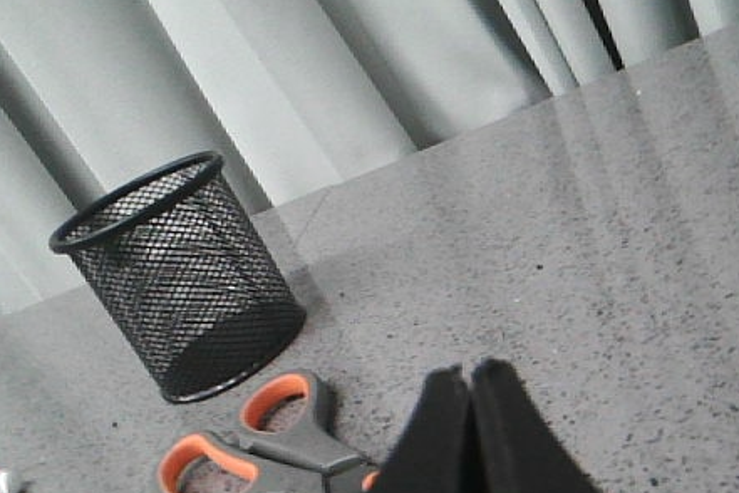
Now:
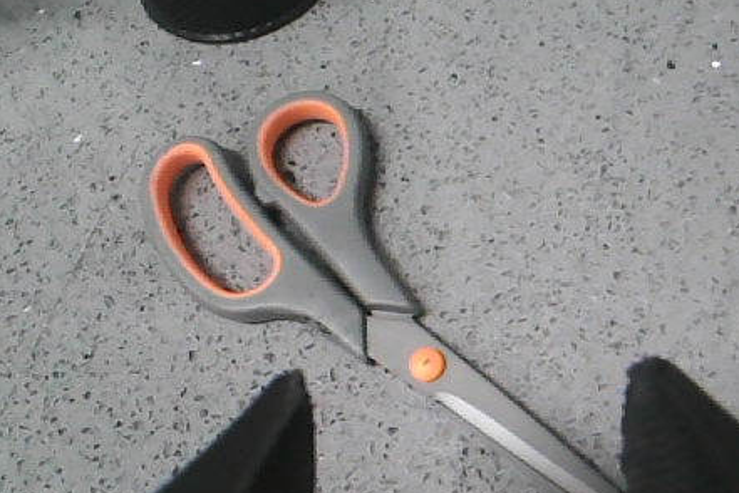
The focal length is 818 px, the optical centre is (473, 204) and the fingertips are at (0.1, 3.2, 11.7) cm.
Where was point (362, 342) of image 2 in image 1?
out of view
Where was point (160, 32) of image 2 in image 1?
[174, 407]
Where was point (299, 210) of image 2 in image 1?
[271, 438]
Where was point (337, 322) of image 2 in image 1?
[303, 487]
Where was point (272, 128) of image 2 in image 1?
[252, 407]
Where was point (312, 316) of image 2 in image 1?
out of view
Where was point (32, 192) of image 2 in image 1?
out of view
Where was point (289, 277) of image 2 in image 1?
[263, 476]
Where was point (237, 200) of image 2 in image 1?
[223, 452]
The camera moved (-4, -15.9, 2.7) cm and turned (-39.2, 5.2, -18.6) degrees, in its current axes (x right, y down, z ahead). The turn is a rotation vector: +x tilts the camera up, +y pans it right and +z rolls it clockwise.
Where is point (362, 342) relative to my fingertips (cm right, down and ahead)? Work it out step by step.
Match in image 1: out of view, so can't triangulate
Depth ≈ 23.9 cm
Right of the camera = (x - centre x) × depth / focal length = (362 - 473) × 23.9 / 818 = -3.2 cm
Down from the camera = (y - centre y) × depth / focal length = (342 - 204) × 23.9 / 818 = 4.0 cm
Offset = (right, down, depth) - fingertips = (-3.2, 4.0, 23.9) - (0.1, 3.2, 11.7) = (-3.3, 0.8, 12.2) cm
Between the fingers? no
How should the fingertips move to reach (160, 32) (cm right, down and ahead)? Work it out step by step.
Match in image 1: (174, 407)
Lens distortion: small
With the camera's turn undone = (174, 407) rotated by (39.2, -5.2, 18.6) degrees = (88, -322)
Parallax in y = -322 - 32 = -354 px
Pixels from centre = -322 - 204 = -526 px
Depth = (focal length × move down - pixels from centre × move ahead) / parallax = (818 × (-15.9) - (-526) × 2.7) / (-354) = (-13006.2 - (-1420.2)) / (-354) = -11586 / (-354) = 32.7 cm
Right of the camera = (x - centre x) × depth / focal length = (160 - 473) × 32.7 / 818 = -12.5 cm
Down from the camera = (y - centre y) × depth / focal length = (32 - 204) × 32.7 / 818 = -6.9 cm
Offset = (right, down, depth) - fingertips = (-12.5, -6.9, 32.7) - (0.1, 3.2, 11.7) = (-12.6, -10.1, 21.0) cm
Between the fingers? no
